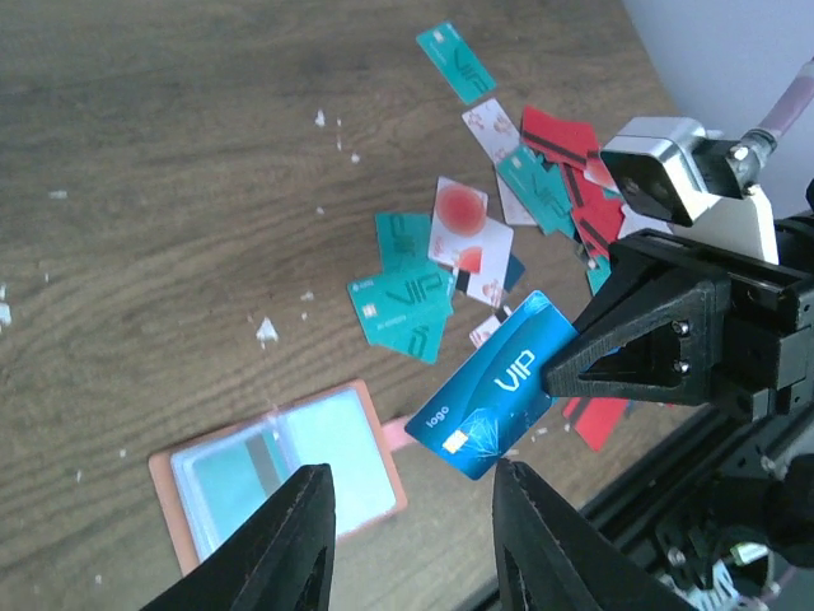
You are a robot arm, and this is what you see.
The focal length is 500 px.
<question>How far from the tips of my gripper is the blue VIP card at pixel <492, 400>?
[a] 3.1 inches
[b] 14.8 inches
[c] 5.3 inches
[d] 8.8 inches</question>
<answer>[c] 5.3 inches</answer>
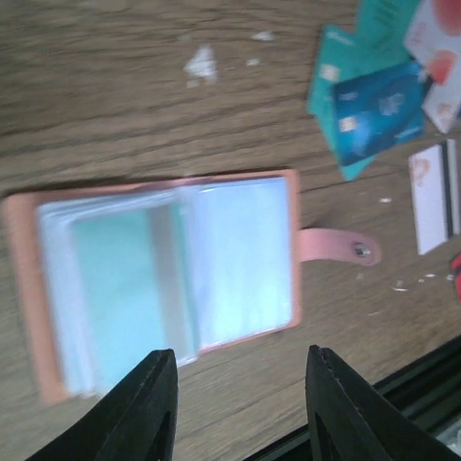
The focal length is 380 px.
<question>How far from the tips of my gripper is the white-pink card at pixel <444, 38>?
[a] 20.4 inches
[b] 11.8 inches
[c] 35.2 inches
[d] 6.8 inches</question>
<answer>[b] 11.8 inches</answer>
